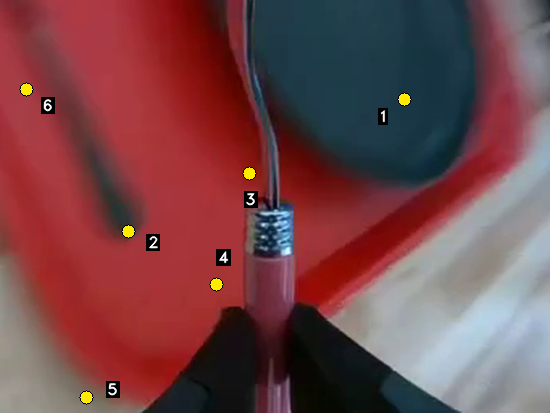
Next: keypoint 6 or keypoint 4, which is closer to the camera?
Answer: Keypoint 6.
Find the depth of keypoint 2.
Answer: About 23.0 cm.
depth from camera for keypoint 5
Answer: About 20.7 cm.
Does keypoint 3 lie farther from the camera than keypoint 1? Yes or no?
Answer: No.
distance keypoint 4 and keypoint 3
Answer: About 6.5 cm.
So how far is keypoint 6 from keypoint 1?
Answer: About 24.9 cm.
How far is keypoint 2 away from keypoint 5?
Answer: About 7.3 cm.
